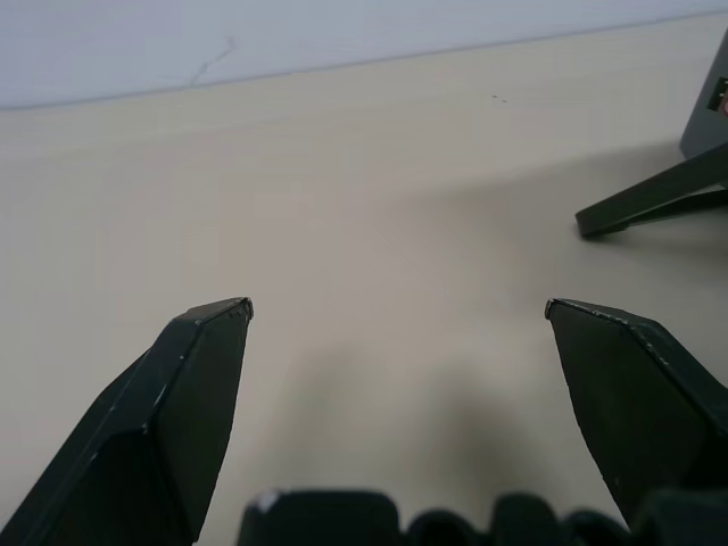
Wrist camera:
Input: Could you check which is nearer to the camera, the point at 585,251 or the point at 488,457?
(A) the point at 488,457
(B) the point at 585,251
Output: A
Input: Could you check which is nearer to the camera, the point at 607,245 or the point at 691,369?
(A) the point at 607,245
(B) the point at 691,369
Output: B
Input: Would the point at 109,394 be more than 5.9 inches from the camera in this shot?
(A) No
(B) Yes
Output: A
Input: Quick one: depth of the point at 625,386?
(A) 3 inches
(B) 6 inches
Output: A
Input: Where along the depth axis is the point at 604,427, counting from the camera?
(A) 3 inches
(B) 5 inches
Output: A
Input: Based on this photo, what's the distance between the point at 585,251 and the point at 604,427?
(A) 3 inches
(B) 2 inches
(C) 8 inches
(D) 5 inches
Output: D
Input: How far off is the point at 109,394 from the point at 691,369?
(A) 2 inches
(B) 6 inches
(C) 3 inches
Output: C
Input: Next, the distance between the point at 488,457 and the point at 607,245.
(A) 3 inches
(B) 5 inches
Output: B
